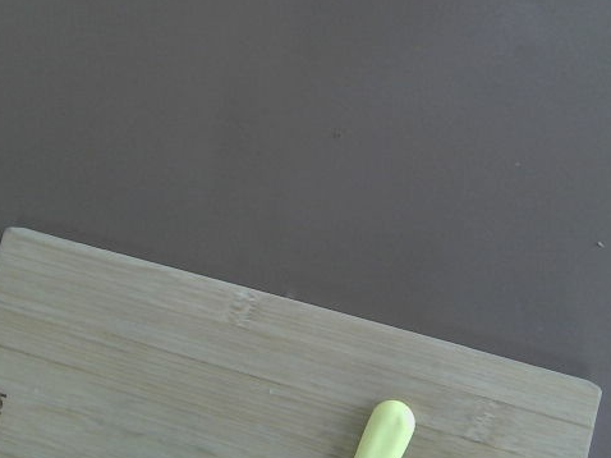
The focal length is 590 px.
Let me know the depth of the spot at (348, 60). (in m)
Approximately 0.334 m.
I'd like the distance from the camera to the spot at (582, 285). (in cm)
31.0 cm from the camera.
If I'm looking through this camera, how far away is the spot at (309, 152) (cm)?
That's 33.5 cm.
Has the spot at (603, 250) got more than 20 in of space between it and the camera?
no
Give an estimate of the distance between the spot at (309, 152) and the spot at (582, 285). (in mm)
It comes to 164 mm.
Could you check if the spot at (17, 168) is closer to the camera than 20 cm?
no
